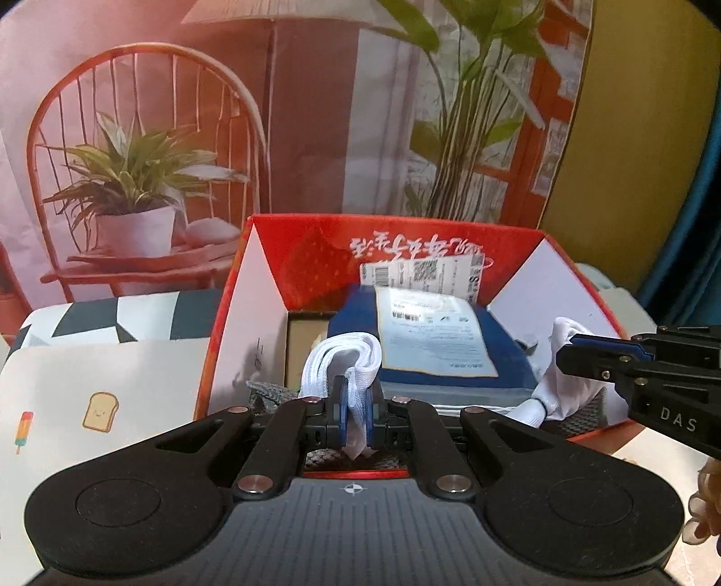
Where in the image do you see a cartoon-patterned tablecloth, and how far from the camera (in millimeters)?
[104,383], 271 millimeters

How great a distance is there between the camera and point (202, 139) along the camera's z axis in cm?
37.7

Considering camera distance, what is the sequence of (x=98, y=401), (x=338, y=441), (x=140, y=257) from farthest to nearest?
1. (x=140, y=257)
2. (x=98, y=401)
3. (x=338, y=441)

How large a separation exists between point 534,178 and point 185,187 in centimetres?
57.2

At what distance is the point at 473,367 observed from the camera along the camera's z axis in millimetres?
232

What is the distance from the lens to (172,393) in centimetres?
27.9

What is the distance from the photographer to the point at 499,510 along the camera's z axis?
4.8 cm

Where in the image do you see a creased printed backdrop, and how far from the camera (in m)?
(293, 113), 0.384 m

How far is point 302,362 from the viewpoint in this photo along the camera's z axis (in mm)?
314

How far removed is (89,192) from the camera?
0.370m

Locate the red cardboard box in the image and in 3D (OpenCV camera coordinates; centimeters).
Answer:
[406,253], at (4.8, -4.8, 31.6)

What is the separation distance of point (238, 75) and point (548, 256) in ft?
1.377

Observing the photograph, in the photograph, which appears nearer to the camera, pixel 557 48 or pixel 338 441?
pixel 338 441

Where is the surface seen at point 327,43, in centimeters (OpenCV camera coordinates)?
(-3.5, -32.3, 32.5)

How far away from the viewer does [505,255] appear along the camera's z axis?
326mm

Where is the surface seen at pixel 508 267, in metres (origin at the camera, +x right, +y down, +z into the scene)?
(0.165, -0.039, 0.336)

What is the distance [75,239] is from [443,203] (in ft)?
2.047

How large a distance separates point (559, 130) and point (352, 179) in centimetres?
37.8

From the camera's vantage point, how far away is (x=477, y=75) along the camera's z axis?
377 millimetres

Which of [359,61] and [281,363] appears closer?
[281,363]
